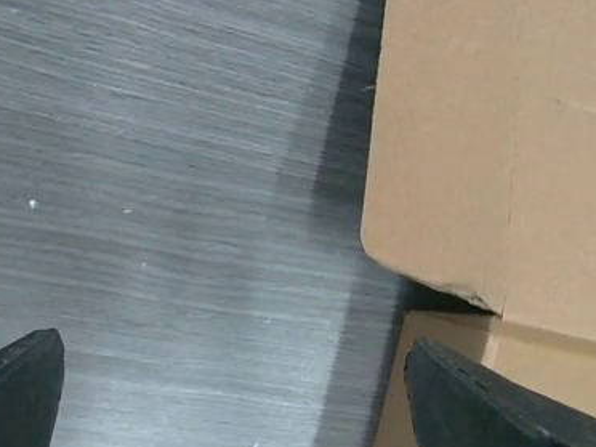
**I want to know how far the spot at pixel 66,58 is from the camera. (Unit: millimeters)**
240 mm or so.

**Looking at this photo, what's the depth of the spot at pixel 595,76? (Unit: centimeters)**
Estimated at 28.8 cm.

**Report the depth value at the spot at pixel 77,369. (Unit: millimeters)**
I'd estimate 240 mm.

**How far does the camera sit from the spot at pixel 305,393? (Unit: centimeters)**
I'd say 27.3 cm.

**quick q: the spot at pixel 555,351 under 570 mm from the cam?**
yes

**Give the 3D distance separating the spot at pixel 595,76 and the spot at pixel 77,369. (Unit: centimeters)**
About 25.2 cm.

